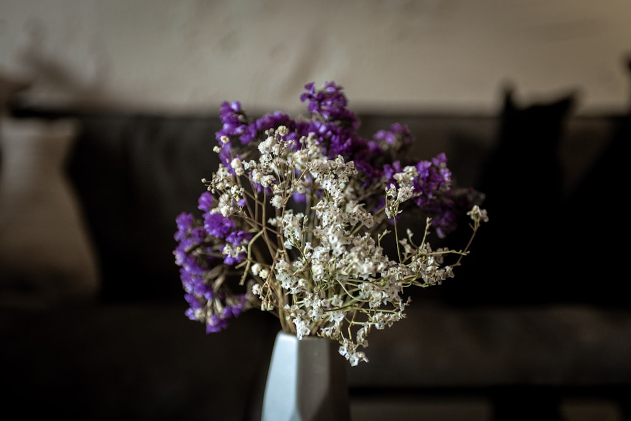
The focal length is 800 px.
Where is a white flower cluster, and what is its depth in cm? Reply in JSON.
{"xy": [324, 240], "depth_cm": 73.7}
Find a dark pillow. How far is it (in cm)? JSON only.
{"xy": [518, 210], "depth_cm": 151.0}
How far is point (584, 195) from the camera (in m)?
1.55
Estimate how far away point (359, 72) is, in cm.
184.1
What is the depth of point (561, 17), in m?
1.85
